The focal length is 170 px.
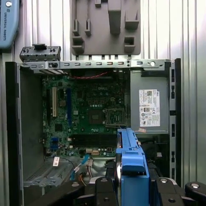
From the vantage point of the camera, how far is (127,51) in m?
0.501

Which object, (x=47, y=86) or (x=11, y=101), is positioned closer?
(x=11, y=101)

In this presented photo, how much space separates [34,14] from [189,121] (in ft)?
1.899

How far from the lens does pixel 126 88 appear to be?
492 millimetres

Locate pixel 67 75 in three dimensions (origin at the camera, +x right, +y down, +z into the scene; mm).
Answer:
(-102, -80, 511)

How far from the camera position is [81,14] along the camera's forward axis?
514mm

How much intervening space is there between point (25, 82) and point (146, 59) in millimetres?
274

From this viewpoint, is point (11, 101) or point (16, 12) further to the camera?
point (16, 12)

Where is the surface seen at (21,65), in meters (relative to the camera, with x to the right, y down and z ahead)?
(-0.172, -0.079, 0.372)

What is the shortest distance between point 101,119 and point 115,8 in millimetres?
288

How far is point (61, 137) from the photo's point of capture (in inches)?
20.24

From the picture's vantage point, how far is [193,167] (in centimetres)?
49.5

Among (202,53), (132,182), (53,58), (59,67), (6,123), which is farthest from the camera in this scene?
(6,123)

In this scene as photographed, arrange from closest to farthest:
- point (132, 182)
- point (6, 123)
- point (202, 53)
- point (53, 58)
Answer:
point (132, 182)
point (53, 58)
point (202, 53)
point (6, 123)

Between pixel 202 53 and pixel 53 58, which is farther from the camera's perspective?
pixel 202 53

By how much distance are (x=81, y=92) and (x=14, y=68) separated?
19.2 centimetres

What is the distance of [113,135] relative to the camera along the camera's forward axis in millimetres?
495

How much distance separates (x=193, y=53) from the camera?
0.492m

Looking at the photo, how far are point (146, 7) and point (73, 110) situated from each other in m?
0.382

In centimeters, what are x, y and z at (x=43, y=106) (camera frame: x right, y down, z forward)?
(-17.7, 1.1, 51.8)

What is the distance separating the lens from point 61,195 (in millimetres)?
96

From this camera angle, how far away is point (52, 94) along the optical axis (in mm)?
513

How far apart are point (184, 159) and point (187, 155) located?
0.050 ft
